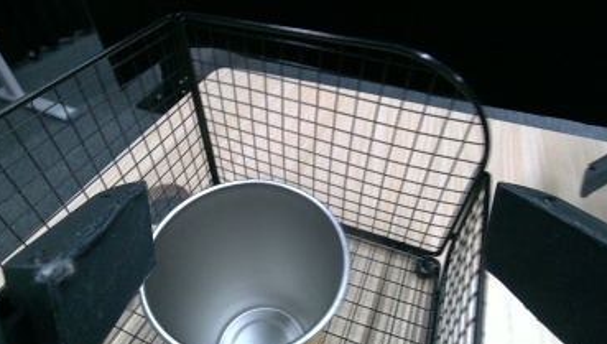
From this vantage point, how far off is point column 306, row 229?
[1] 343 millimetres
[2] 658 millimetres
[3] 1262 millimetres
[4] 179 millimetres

[4] 179 millimetres

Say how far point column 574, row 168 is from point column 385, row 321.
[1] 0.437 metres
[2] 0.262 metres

[2] 0.262 metres

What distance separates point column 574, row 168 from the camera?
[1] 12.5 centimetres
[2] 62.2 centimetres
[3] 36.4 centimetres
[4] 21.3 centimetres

[3] 36.4 centimetres

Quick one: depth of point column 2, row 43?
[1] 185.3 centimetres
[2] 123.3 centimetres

[1] 185.3 centimetres

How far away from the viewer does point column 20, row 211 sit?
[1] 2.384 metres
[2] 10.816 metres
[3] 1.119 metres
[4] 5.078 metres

[3] 1.119 metres

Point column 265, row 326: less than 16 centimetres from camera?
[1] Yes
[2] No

[2] No

